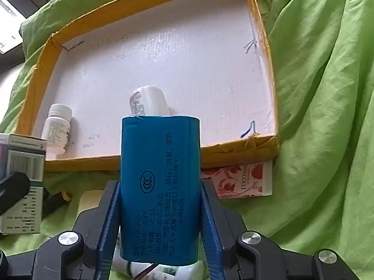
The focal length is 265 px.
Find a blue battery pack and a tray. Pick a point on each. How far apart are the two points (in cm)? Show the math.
Blue battery pack: pixel (160, 188), depth ≈ 10.3 cm
Tray: pixel (257, 145), depth ≈ 17.6 cm
Offset in the image plane ≈ 7.0 cm
Depth offset = 17.6 - 10.3 = 7.3 cm
Total distance = √(offset in the image plane² + depth offset²) = √(7.0² + 7.3²) = 10.1 cm
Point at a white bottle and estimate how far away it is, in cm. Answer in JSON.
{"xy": [176, 275], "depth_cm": 17.1}
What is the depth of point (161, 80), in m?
0.29
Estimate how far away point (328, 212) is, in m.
0.16
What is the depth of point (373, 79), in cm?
15.5
